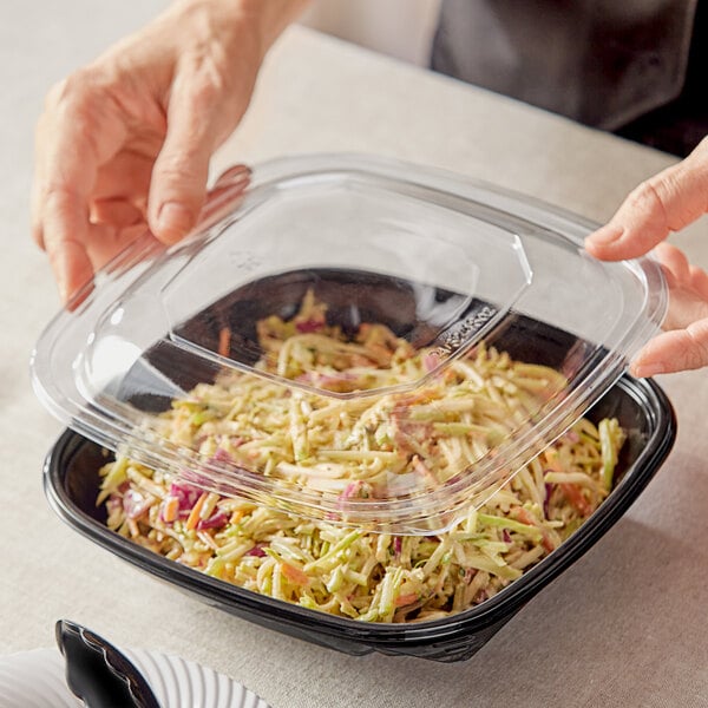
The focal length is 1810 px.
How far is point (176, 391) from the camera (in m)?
0.69
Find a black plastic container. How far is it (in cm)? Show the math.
Pixel: (374, 636)
Edge pixels: (63, 518), (634, 499)
Size in pixels = √((634 − 63)² + (518 − 499)²) = 571 px
Real size ≈ 20.7 cm
Depth = focal length × real size ÷ size in pixels = 1810 × 20.7 ÷ 571 = 65.6 cm
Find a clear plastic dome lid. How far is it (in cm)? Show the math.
Pixel: (348, 343)
Edge pixels: (32, 367), (664, 310)
Size in pixels = √((664 − 32)² + (367 − 310)²) = 635 px
Real size ≈ 25.0 cm
Depth = focal length × real size ÷ size in pixels = 1810 × 25.0 ÷ 635 = 71.3 cm
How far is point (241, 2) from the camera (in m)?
0.86
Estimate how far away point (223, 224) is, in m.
0.77
